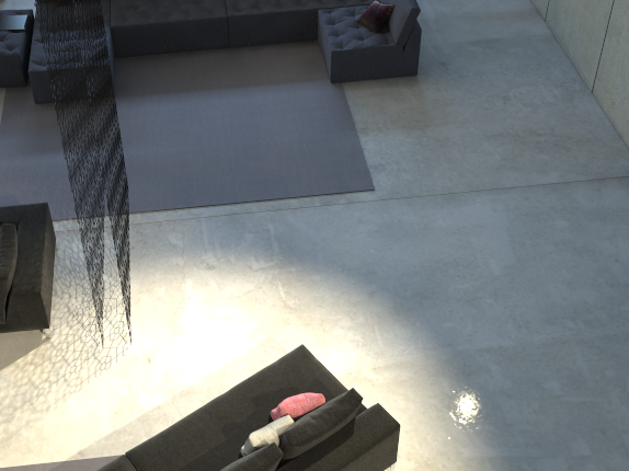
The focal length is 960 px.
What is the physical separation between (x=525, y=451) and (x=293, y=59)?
17.0ft

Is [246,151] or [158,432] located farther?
[246,151]

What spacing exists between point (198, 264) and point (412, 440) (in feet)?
7.88

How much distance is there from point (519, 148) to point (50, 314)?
473 centimetres

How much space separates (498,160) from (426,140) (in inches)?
28.1

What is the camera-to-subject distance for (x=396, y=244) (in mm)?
8573

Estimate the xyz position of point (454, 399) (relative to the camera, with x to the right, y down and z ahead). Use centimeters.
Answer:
(103, 121, 744)

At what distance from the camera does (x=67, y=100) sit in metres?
6.61

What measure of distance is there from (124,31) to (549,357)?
18.6ft

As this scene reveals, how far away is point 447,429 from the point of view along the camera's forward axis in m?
7.24

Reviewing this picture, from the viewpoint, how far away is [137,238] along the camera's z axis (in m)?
8.57

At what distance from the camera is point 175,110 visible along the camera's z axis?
32.5 ft

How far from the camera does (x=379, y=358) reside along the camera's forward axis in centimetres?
768

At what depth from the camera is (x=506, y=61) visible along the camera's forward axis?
1061cm

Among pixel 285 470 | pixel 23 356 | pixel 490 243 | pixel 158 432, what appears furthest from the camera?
pixel 490 243

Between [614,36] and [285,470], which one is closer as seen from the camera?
[285,470]

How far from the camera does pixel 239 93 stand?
10.1m

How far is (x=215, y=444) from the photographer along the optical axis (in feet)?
21.7

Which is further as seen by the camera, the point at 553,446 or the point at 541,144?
the point at 541,144

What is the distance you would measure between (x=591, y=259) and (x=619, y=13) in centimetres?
253

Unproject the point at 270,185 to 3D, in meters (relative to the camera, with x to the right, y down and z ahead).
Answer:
(-0.42, -0.47, 9.09)

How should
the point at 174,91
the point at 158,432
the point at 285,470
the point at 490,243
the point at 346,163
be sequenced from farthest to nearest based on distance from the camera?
the point at 174,91, the point at 346,163, the point at 490,243, the point at 158,432, the point at 285,470

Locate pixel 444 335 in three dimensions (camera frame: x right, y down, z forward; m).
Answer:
(1.02, 0.78, 7.86)
